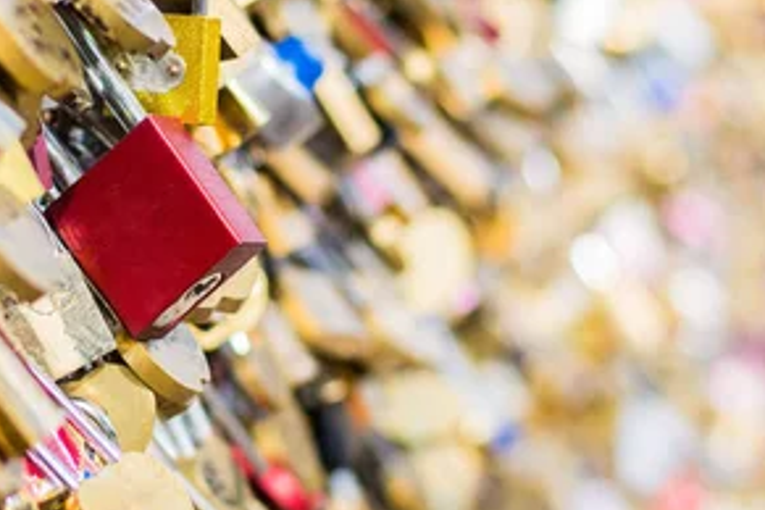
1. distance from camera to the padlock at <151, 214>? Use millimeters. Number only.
524
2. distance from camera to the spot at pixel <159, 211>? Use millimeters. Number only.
524
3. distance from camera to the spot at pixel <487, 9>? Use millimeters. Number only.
871
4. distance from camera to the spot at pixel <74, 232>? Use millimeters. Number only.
530
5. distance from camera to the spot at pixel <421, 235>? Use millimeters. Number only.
796
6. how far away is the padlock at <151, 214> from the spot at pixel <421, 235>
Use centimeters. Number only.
28
